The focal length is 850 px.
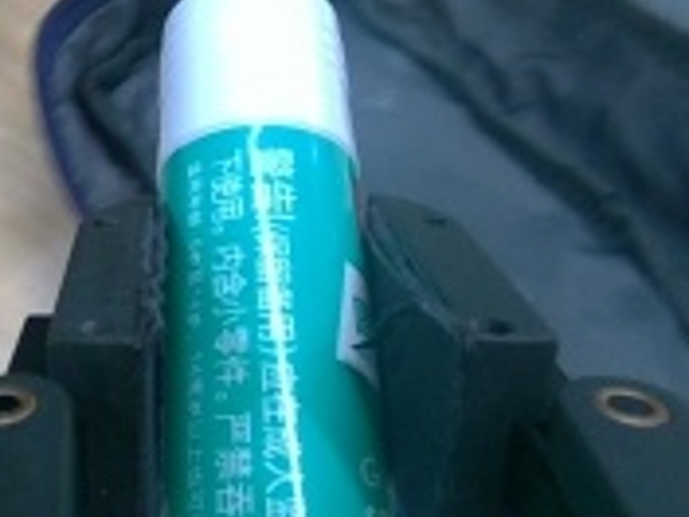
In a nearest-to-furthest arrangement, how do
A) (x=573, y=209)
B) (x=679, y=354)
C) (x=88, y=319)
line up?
(x=88, y=319)
(x=679, y=354)
(x=573, y=209)

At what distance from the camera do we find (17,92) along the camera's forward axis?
250 mm

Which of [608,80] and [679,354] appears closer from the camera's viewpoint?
[679,354]

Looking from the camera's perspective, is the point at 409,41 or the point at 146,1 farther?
the point at 409,41

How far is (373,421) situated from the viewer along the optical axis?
0.283 ft

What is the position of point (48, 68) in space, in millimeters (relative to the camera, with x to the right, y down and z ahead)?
(-75, -48, 206)

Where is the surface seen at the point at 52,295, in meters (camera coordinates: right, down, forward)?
(-0.073, 0.009, 0.205)

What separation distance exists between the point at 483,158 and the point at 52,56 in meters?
0.12

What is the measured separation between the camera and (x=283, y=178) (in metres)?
0.10

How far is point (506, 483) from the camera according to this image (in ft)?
0.26

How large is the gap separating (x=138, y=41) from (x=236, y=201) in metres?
0.17

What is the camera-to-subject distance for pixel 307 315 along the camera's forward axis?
0.09 m

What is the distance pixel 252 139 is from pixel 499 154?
14.8 cm

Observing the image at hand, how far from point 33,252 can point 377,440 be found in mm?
153

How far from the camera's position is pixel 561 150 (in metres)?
0.23

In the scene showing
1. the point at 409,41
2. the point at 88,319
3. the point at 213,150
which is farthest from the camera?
the point at 409,41

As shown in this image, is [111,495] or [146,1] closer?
[111,495]

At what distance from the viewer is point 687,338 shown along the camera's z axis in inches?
8.05

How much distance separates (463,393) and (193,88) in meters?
0.05

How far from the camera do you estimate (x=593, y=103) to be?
23.1 cm

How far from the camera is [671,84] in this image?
0.714 feet

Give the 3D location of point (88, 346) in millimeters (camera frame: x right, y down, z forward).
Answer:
(-21, 7, 69)
